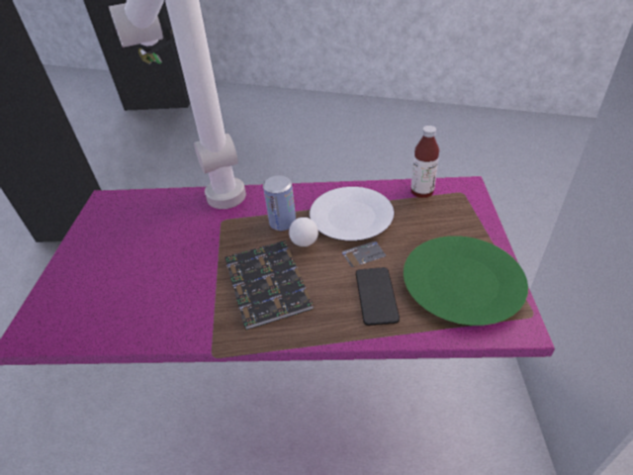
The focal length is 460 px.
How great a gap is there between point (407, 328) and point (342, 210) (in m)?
0.379

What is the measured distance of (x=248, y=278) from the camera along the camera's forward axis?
98.4cm

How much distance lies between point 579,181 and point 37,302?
4.426 ft

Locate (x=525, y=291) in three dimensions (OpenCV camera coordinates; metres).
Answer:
(0.414, 0.107, 0.903)

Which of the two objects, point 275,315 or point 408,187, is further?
point 408,187

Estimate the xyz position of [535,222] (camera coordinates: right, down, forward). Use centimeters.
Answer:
(107.3, -7.5, 223.4)

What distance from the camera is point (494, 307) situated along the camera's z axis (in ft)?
2.925

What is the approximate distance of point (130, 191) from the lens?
1273 millimetres

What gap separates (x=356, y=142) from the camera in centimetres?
288.7

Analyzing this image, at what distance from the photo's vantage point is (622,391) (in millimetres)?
1045

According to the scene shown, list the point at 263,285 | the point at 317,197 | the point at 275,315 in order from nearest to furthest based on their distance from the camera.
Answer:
the point at 275,315 < the point at 263,285 < the point at 317,197

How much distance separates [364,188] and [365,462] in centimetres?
88.5

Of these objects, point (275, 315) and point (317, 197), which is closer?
point (275, 315)

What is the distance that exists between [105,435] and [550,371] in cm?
148.3

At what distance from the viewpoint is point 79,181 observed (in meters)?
2.079

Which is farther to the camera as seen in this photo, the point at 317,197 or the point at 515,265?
the point at 317,197

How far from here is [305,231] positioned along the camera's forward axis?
1.019 m

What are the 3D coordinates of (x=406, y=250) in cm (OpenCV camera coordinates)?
(20.5, 3.0, 103.3)

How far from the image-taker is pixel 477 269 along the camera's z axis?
0.973 metres

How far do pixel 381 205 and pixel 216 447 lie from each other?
3.268 feet

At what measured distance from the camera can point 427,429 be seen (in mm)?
1516

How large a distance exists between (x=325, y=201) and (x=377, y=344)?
1.431 feet

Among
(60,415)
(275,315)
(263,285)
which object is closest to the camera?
(275,315)
